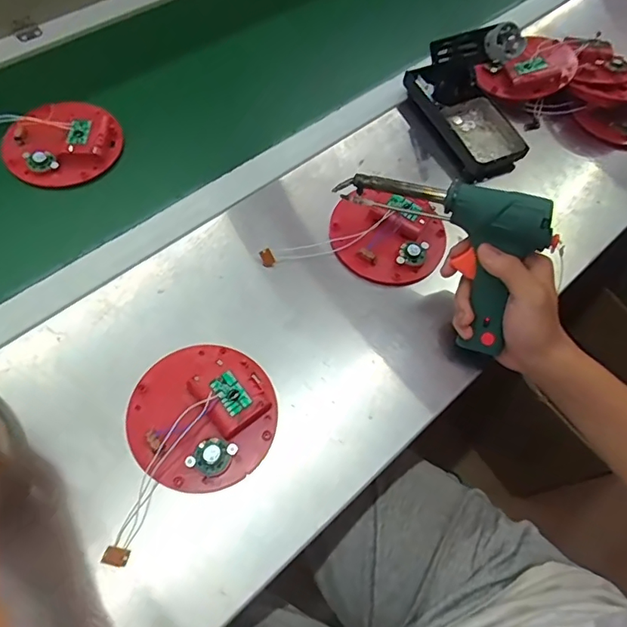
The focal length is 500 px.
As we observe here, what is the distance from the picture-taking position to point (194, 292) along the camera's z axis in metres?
0.484

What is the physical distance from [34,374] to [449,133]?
0.507m

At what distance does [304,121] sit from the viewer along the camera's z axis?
119.2 centimetres

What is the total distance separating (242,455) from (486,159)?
1.437 ft

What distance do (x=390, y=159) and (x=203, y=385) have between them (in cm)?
35.6

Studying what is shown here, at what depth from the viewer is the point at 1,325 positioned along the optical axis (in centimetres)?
44.7

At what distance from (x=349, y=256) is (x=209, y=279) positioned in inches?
5.55

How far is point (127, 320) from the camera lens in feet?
1.529

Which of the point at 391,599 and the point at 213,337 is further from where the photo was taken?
the point at 391,599

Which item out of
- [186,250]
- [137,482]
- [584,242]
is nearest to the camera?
[137,482]

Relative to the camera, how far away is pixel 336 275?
0.502 meters

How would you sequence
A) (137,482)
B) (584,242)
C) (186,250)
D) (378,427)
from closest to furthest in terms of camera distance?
(137,482), (378,427), (186,250), (584,242)

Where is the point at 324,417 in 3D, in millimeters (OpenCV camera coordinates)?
(10, 91, 442)

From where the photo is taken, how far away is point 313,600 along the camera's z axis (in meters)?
0.566

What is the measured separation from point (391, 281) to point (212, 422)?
22.1cm

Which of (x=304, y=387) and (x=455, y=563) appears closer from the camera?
(x=304, y=387)

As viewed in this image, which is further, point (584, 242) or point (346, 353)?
point (584, 242)

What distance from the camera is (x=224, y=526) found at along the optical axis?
15.71 inches

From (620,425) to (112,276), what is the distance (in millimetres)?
482

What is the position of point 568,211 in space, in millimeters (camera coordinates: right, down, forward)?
(296, -118, 578)

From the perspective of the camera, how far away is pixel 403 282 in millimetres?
507

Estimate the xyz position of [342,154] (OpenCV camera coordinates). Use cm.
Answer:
(3.4, -18.5, 57.9)

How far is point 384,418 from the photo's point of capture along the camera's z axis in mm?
446
